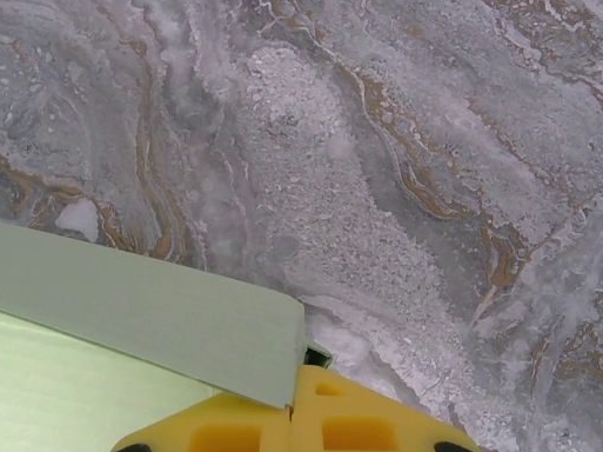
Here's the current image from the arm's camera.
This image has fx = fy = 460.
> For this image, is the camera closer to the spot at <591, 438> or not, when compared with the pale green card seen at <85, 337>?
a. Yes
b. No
b.
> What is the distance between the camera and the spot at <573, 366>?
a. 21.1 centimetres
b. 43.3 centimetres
a.
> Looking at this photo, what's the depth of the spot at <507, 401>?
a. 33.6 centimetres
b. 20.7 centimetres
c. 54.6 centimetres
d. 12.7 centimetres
b.
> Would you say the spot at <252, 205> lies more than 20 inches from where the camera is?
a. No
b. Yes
a.
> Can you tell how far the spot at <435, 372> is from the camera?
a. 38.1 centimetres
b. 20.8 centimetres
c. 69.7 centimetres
b.
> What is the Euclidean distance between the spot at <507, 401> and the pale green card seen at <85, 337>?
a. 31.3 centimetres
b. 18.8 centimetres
b.
